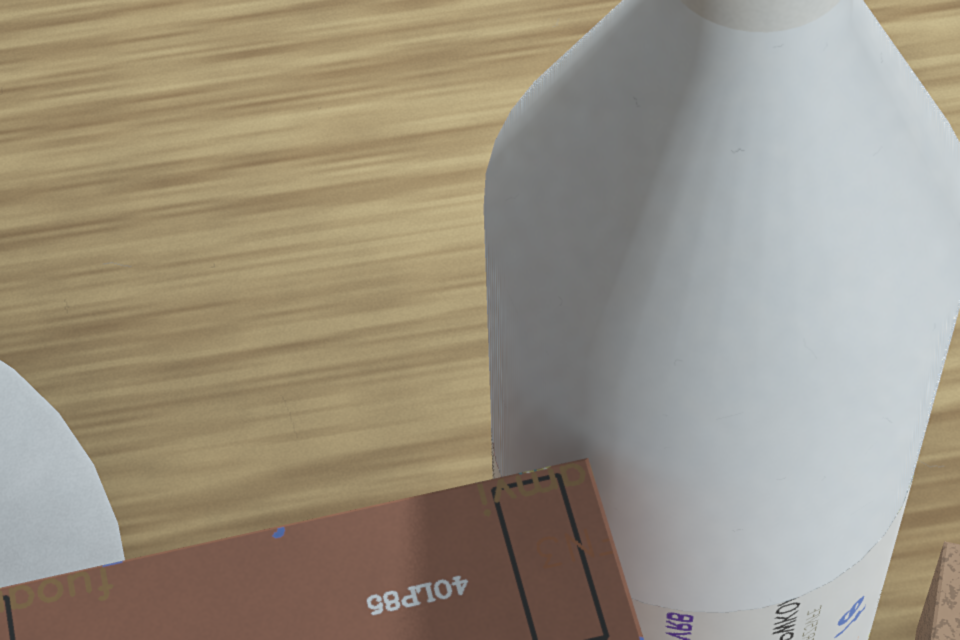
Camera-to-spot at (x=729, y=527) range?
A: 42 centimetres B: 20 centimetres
A
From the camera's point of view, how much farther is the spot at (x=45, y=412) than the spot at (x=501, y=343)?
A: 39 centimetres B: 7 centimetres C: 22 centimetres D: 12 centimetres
C
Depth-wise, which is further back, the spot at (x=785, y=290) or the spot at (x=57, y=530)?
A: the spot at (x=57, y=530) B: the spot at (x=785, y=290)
A
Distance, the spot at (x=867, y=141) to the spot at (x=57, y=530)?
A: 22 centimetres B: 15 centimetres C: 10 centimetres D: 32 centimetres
D
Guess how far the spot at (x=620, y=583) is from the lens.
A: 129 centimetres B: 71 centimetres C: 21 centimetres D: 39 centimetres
D
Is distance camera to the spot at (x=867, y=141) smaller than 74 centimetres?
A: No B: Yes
B
